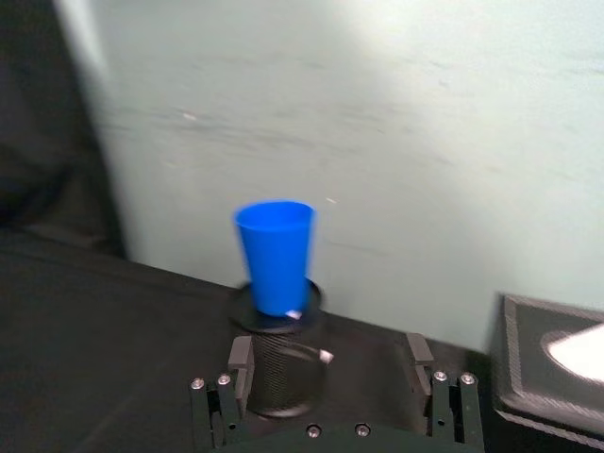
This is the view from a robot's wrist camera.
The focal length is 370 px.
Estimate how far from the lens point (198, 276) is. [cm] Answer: 96.7cm
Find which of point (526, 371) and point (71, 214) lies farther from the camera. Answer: point (71, 214)
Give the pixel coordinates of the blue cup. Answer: (275, 253)
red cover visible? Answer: no
